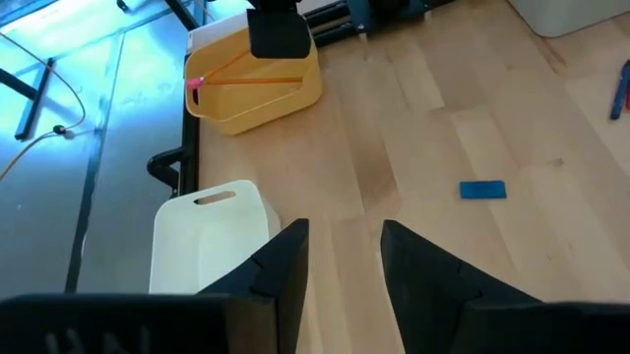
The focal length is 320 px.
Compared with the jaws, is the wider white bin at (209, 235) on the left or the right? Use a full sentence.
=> The wider white bin at (209, 235) lies to the gripper's left.
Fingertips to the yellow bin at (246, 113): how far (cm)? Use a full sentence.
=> From the end effector fingertips to the yellow bin at (246, 113) it is 39.4 cm.
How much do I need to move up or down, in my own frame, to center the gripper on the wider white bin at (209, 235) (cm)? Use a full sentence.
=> Measured in the wrist cam image, the wider white bin at (209, 235)'s vertical distance from the end effector's aim line is 17.1 cm down.
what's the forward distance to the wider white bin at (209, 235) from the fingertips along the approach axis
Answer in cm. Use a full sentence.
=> Along where the gripper points, the separation between its tips and the wider white bin at (209, 235) is 29.8 cm.
